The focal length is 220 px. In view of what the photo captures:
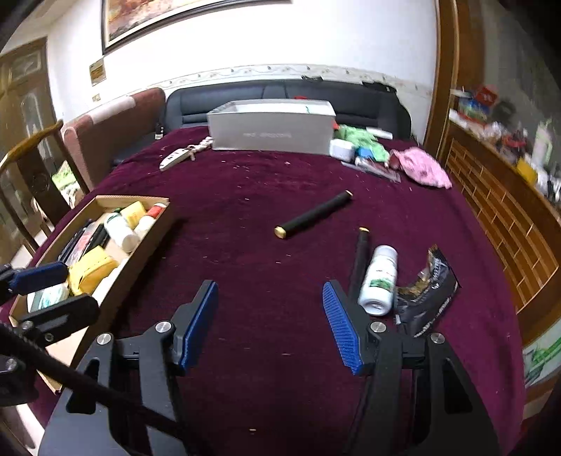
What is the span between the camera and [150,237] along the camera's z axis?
0.253 meters

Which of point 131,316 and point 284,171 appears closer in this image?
point 131,316

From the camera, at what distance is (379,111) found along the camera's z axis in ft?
3.863

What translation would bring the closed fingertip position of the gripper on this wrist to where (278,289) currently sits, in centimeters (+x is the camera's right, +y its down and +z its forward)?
(0.8, 2.7, 9.9)

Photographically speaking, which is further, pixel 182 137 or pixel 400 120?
pixel 400 120

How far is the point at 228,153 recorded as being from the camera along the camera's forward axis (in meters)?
0.481

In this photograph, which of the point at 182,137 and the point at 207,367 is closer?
the point at 207,367

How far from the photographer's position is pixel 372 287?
7.40 inches

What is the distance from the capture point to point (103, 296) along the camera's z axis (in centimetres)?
17.2

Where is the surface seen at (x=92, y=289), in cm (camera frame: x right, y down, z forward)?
(-22.0, 7.3, 19.3)

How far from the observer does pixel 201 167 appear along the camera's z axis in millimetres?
443

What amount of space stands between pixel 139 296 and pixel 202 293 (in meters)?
0.176

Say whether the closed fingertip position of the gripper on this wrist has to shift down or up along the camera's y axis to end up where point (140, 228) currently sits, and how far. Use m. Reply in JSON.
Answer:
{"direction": "up", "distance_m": 0.040}

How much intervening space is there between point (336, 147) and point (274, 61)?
4.485 ft

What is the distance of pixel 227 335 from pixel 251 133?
417 millimetres

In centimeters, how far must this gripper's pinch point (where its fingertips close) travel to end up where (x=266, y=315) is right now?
9.0

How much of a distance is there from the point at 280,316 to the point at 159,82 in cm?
211.0

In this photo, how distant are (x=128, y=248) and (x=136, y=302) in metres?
0.082

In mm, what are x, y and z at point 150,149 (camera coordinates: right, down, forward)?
(-356, -245, 544)

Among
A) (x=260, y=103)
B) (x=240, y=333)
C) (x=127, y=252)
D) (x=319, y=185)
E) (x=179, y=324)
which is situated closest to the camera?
(x=179, y=324)

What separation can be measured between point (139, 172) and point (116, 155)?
3.598 ft

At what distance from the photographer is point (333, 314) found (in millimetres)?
97

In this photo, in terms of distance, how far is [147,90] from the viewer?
1296 mm

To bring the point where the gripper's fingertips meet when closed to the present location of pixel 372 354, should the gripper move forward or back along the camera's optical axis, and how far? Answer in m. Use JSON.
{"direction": "back", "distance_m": 0.067}

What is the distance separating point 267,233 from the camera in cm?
29.2

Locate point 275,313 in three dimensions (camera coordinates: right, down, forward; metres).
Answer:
(0.006, 0.083, 0.207)

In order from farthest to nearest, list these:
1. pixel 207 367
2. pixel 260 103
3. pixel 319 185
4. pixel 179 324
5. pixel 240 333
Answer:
1. pixel 260 103
2. pixel 319 185
3. pixel 240 333
4. pixel 207 367
5. pixel 179 324
